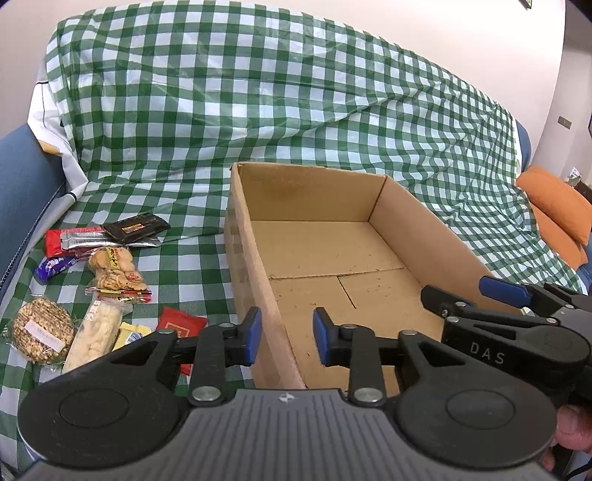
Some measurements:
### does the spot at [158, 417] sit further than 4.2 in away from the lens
No

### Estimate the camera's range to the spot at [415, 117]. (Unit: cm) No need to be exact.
69 cm

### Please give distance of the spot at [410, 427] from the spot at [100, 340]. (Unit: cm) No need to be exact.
29 cm

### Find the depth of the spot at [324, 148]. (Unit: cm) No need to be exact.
65 cm

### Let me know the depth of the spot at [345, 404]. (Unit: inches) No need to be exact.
2 in

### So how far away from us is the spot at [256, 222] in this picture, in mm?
450 mm

